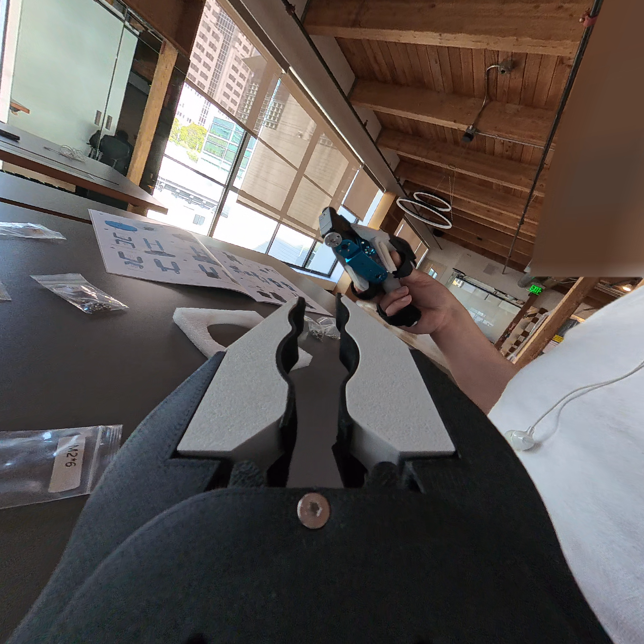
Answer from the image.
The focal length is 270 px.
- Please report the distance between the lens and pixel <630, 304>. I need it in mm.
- 238 mm, roughly.
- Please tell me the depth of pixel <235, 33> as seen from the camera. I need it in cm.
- It's about 282.5 cm away.
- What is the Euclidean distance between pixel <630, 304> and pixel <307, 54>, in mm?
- Best guess: 4582 mm.
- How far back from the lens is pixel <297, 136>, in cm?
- Looks like 401.8 cm.
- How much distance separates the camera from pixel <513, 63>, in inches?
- Close to 102.8 in.
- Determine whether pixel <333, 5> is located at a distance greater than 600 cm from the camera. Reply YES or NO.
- NO
